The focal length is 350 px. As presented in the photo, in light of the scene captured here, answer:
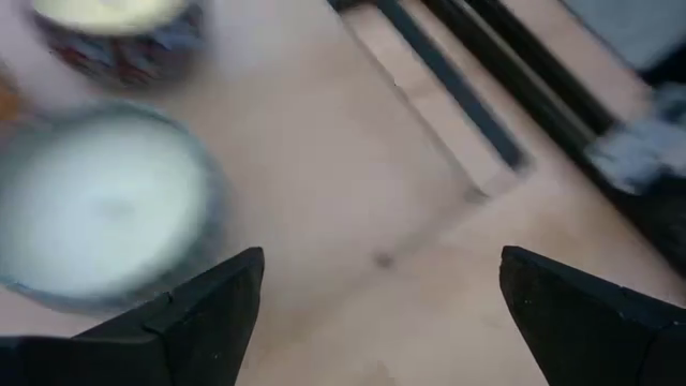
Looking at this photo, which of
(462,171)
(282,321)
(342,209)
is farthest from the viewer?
(462,171)

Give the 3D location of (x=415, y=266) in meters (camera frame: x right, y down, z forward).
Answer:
(0.059, 0.059, 0.294)

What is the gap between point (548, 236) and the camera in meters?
0.325

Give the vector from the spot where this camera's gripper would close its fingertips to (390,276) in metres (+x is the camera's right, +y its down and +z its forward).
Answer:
(0.027, 0.047, 0.178)

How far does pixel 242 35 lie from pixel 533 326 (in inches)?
14.83

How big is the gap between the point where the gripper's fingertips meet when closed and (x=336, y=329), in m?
0.177

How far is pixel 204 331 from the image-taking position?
7.1cm

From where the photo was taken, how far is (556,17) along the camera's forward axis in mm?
451

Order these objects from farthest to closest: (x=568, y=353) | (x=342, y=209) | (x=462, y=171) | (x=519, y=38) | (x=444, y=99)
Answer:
(x=519, y=38) → (x=444, y=99) → (x=462, y=171) → (x=342, y=209) → (x=568, y=353)

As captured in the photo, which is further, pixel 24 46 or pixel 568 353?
pixel 24 46

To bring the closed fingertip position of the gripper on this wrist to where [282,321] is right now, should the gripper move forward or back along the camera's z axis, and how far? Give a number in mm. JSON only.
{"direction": "forward", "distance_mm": 152}

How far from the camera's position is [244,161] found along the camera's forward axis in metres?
0.309

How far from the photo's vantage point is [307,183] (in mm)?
309

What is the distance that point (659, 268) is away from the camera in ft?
1.081

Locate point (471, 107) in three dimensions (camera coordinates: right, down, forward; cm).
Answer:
(13.5, -9.6, 37.4)

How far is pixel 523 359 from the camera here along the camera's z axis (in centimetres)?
27.7

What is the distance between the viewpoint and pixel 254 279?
97mm

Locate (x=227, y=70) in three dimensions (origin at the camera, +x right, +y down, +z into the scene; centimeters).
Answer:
(-11.8, -12.6, 34.5)

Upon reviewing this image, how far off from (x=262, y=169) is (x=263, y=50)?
139mm

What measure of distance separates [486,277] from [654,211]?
19.1 centimetres

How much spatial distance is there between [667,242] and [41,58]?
61.5 cm

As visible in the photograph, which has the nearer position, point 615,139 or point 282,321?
point 282,321

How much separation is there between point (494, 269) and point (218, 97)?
0.987ft

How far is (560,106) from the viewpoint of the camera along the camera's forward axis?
378mm

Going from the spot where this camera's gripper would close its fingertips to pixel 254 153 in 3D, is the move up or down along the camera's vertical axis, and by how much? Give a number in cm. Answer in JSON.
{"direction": "up", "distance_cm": 5.7}

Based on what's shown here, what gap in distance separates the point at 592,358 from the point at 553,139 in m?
0.364

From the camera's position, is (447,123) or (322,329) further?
(447,123)
